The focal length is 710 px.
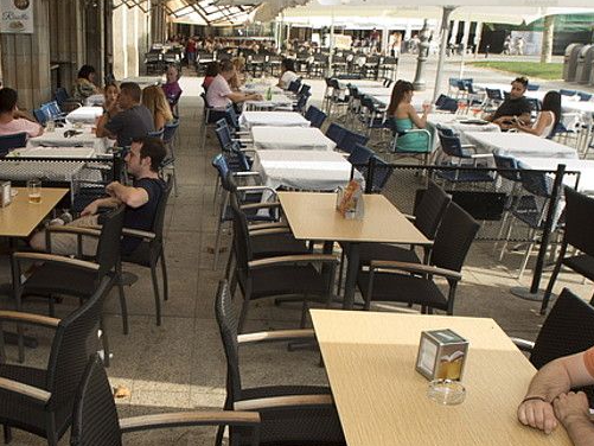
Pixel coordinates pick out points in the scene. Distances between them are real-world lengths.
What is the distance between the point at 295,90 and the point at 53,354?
1704 cm

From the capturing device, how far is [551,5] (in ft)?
46.7

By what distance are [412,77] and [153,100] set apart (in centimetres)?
2274

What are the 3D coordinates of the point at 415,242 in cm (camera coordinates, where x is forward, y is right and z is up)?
(511, 71, -16)

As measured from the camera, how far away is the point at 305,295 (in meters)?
5.09

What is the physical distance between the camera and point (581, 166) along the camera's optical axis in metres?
8.67

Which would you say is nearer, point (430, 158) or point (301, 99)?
point (430, 158)

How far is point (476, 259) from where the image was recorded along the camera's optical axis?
8179 millimetres

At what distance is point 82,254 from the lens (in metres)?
5.42

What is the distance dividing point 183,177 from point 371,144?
18.4 feet

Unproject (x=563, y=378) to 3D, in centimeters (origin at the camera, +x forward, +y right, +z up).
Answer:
(299, 94, -60)

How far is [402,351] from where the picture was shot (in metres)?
3.25

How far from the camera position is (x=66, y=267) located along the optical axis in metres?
4.81

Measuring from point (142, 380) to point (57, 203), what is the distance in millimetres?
1815

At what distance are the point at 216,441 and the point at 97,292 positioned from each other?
1032 mm

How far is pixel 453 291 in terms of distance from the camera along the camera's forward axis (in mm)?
5083

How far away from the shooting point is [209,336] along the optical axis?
5277 millimetres

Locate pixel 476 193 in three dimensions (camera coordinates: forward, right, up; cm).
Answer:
(720, 148, 21)

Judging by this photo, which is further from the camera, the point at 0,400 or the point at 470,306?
the point at 470,306

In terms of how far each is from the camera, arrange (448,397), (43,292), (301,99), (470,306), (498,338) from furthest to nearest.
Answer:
(301,99), (470,306), (43,292), (498,338), (448,397)

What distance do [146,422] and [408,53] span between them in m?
36.5

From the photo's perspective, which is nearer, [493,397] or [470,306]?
[493,397]

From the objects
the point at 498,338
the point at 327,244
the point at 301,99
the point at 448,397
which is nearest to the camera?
the point at 448,397
